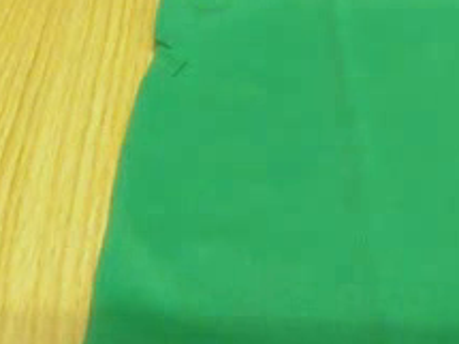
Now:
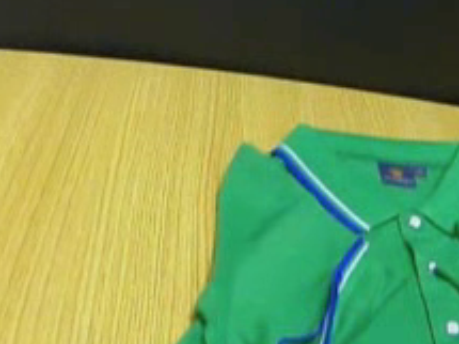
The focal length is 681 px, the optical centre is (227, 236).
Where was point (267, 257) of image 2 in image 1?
out of view
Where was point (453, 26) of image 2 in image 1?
out of view
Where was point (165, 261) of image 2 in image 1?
out of view
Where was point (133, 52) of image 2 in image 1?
out of view
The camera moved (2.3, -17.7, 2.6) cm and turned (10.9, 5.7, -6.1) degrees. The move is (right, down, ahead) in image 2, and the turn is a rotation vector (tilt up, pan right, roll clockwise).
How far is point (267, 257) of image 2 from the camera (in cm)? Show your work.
Match in image 1: out of view, so can't triangulate
Estimated depth ~ 36.7 cm
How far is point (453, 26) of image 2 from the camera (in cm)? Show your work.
Match in image 1: out of view, so can't triangulate
Estimated depth ~ 55.2 cm
